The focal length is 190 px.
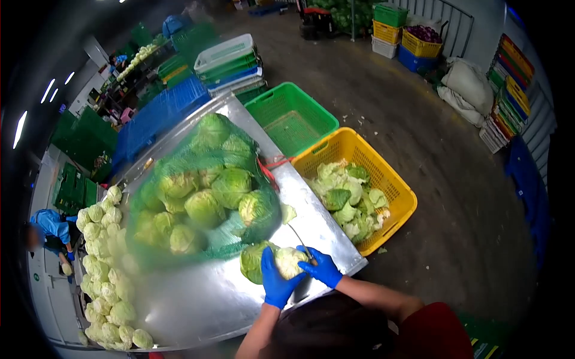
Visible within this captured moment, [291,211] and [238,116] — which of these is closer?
[291,211]

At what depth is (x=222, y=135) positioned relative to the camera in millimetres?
651

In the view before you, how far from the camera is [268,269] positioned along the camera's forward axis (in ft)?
1.424

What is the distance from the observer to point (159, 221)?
60.0cm

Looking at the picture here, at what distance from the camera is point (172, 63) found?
2373mm

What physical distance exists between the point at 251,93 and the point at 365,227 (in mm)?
1678

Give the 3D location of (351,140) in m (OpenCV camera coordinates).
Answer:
(0.401, -0.202, 0.993)

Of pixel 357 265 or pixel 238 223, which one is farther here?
pixel 238 223

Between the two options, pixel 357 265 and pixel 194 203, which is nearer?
pixel 357 265

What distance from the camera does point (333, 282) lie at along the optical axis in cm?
40.8

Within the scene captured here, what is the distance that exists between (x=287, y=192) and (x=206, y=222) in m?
0.320

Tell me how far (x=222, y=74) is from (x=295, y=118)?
0.840 metres

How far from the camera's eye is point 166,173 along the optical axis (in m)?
0.536

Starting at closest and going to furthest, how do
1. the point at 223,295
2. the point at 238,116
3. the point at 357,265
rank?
the point at 357,265
the point at 223,295
the point at 238,116

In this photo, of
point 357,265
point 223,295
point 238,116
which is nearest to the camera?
point 357,265

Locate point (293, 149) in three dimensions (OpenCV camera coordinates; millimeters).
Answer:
(90, -185, 1293)

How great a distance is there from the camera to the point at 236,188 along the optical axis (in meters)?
0.603

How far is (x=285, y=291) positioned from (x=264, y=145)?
1.954 feet

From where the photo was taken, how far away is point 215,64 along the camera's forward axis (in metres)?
1.381

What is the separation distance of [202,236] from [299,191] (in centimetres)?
40.0

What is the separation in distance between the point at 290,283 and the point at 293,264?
5.7 centimetres

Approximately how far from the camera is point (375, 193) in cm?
96.9

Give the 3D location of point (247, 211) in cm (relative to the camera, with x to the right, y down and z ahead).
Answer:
(-10.1, 11.1, 55.3)
